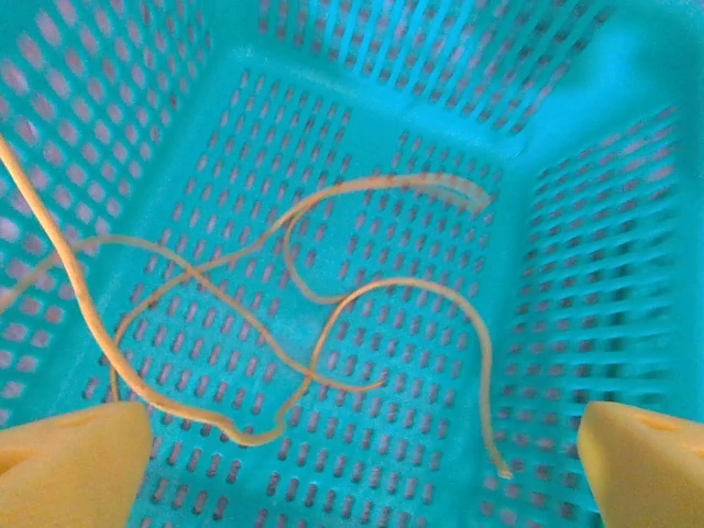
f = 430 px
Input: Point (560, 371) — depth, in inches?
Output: 7.4 in
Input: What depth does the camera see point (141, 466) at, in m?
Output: 0.092 m
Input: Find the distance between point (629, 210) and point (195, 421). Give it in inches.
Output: 8.3 in
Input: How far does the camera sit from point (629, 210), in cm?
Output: 18.4 cm
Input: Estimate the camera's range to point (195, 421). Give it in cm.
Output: 19.2 cm
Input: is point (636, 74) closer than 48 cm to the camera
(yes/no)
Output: Yes
